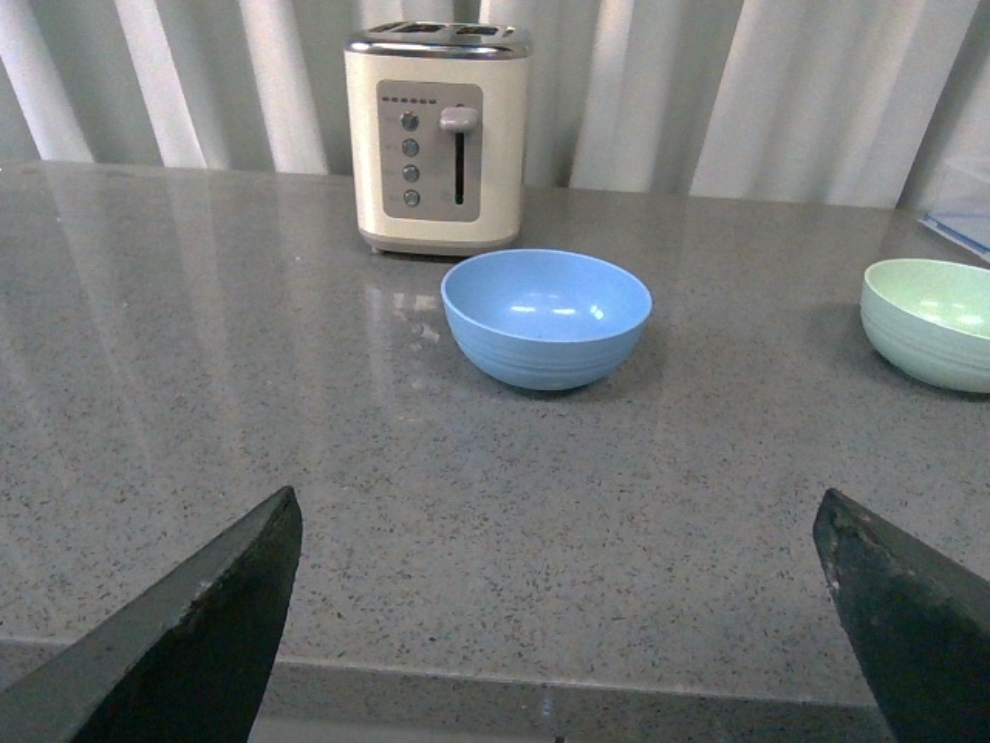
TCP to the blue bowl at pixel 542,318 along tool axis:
13 inches
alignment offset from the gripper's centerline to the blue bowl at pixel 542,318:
right by 1 inch, down by 5 inches
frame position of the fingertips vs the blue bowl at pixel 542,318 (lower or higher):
lower
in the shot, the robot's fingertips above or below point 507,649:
above
